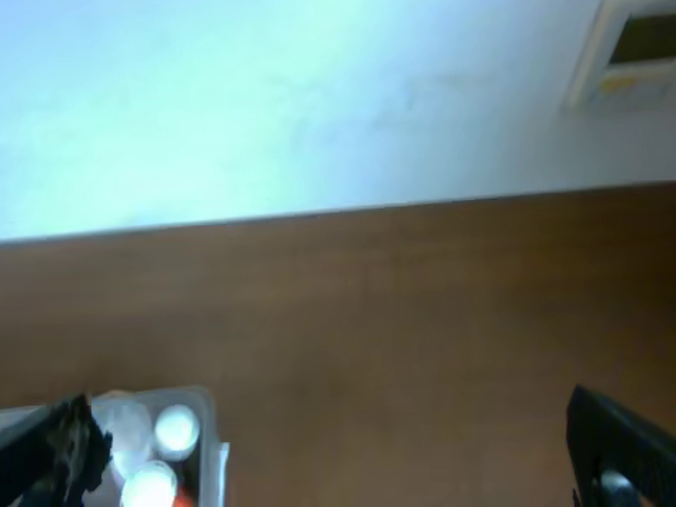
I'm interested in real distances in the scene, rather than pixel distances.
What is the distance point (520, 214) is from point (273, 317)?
0.36 metres

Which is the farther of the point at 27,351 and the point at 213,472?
the point at 27,351

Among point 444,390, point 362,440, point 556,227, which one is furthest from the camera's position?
point 556,227

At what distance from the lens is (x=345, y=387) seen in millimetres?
474

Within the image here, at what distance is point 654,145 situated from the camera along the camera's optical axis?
24.39 inches

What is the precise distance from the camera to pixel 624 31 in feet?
1.60

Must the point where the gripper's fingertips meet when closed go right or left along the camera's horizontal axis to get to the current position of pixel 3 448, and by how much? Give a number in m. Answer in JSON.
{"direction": "left", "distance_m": 0.045}

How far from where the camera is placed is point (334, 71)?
1.631 ft

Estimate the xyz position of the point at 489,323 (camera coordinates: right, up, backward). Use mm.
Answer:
(169, -78, -523)

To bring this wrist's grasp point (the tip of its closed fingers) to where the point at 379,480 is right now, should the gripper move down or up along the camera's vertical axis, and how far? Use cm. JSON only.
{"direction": "down", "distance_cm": 17.1}

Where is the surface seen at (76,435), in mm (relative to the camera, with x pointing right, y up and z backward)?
(-47, -33, -79)

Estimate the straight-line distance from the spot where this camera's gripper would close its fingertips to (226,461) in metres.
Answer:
0.37

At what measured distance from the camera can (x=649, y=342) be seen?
0.50 metres

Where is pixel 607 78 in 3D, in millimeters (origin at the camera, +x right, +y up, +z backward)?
(303, 197, -527)

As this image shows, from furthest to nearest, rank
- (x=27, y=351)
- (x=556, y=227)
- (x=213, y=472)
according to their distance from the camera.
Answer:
(x=556, y=227), (x=27, y=351), (x=213, y=472)

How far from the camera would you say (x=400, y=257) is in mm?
590

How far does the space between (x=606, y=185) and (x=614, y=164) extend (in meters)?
0.04

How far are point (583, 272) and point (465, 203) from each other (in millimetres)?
173

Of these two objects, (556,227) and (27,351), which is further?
(556,227)

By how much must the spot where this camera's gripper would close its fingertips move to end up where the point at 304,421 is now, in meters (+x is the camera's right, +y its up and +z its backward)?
(-0.028, -0.133, -0.358)

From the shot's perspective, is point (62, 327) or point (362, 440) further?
point (62, 327)

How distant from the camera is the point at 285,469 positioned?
422mm

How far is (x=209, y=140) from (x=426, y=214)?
1.000 feet

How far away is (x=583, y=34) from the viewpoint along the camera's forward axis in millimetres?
496

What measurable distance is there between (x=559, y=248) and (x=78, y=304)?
612mm

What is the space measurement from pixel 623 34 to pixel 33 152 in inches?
26.67

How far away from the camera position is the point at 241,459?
1.405 ft
